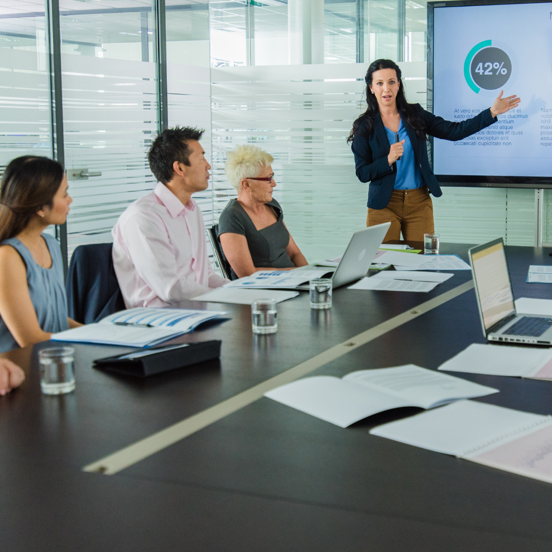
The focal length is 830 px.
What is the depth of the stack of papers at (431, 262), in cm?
361.3
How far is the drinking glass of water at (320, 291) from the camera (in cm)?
264.1
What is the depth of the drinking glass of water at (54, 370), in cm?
172.5
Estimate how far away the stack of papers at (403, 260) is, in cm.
371.5
